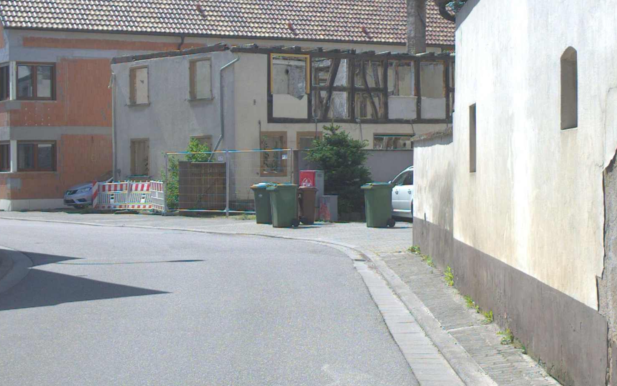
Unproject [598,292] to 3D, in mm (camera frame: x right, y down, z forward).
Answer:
(1665, 565, 8184)

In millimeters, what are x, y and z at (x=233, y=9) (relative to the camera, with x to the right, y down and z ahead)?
(-3120, -7590, 59522)

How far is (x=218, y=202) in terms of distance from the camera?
4541 cm

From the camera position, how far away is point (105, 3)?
56.9 meters

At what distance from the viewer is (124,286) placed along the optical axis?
17829 millimetres

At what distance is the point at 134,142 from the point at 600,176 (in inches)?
1748

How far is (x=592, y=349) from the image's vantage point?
8546 mm

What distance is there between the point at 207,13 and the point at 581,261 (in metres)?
50.8

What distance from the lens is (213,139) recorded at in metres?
49.2

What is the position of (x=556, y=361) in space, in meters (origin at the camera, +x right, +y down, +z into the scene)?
(1.71, 1.16, 9.87)

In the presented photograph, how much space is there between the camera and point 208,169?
1777 inches

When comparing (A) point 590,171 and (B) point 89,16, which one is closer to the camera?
(A) point 590,171

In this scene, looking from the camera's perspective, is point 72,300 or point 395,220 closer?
point 72,300

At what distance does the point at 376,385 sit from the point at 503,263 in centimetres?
331

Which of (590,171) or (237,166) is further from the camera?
(237,166)

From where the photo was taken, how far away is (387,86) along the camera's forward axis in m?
48.8

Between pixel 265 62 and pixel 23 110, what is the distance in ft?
42.4

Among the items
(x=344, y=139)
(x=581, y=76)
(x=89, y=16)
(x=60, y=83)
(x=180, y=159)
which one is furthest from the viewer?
(x=60, y=83)

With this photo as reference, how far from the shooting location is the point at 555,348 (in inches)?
391

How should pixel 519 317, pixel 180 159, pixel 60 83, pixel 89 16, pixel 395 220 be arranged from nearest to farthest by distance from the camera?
1. pixel 519 317
2. pixel 395 220
3. pixel 180 159
4. pixel 89 16
5. pixel 60 83

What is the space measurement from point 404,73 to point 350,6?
35.3 ft

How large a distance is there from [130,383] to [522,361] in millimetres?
2878

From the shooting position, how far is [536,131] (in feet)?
35.0
